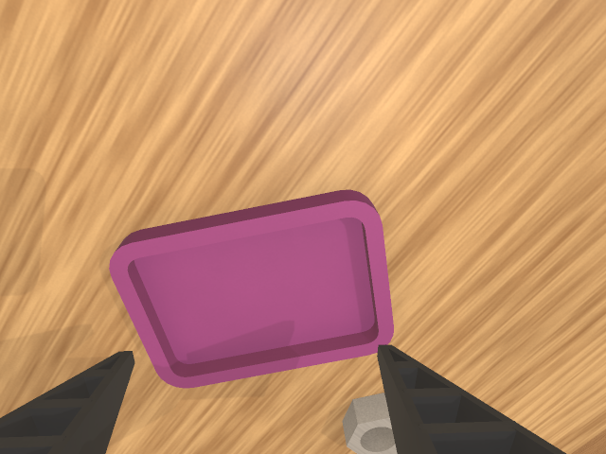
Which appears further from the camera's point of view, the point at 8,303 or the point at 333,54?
the point at 8,303

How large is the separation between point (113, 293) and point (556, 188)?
17.0 cm

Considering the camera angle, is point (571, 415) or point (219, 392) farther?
point (571, 415)

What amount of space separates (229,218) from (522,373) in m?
0.153

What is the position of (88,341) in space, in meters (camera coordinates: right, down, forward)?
(-0.087, 0.047, 0.165)

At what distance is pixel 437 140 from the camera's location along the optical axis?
0.137 meters

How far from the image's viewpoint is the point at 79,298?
0.512 feet

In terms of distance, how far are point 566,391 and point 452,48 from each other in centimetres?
17.1

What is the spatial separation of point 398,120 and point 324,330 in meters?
0.087

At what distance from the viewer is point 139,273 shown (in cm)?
15.0

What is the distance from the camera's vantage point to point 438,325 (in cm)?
17.3

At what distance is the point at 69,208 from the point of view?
5.52 inches

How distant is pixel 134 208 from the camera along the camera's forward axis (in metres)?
0.142

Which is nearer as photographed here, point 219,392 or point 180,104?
point 180,104

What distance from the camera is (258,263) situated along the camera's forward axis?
15.1 centimetres

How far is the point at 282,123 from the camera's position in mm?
132

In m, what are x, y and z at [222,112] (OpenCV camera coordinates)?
(-0.025, -0.037, 0.129)
